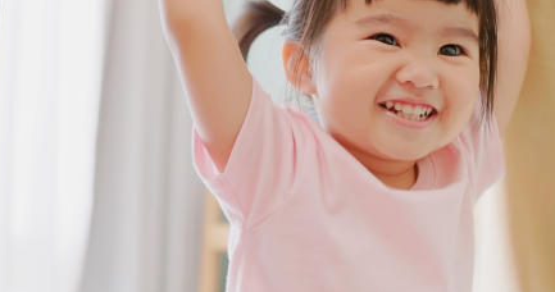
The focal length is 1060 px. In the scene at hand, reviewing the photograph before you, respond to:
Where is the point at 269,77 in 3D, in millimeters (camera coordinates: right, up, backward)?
(-20, 172, -2668)

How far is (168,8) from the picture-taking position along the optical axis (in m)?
0.97

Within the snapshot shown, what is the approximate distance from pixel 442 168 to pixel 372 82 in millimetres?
146

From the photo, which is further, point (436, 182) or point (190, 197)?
point (190, 197)

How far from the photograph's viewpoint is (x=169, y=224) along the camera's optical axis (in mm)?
2658

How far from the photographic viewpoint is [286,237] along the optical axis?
0.98 meters

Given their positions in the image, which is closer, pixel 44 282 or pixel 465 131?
pixel 465 131

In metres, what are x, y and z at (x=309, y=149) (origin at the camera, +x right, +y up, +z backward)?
(0.03, 0.00, -1.00)

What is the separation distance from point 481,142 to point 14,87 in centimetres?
136

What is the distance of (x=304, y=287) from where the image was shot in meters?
0.98

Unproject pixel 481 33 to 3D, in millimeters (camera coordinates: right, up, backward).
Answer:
(203, 112, -1076)

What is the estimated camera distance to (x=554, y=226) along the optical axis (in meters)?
1.09

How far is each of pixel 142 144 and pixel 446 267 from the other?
1.61m

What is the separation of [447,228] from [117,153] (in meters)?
1.55

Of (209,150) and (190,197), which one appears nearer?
(209,150)

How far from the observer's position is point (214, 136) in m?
0.96

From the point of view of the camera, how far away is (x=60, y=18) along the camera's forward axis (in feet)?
7.77

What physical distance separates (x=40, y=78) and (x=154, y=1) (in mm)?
411

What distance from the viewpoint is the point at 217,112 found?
96 centimetres

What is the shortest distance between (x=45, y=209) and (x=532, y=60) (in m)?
1.44

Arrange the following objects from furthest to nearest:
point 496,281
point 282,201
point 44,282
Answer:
point 44,282 → point 496,281 → point 282,201

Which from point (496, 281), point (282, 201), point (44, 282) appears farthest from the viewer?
point (44, 282)

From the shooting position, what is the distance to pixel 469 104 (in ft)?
3.41
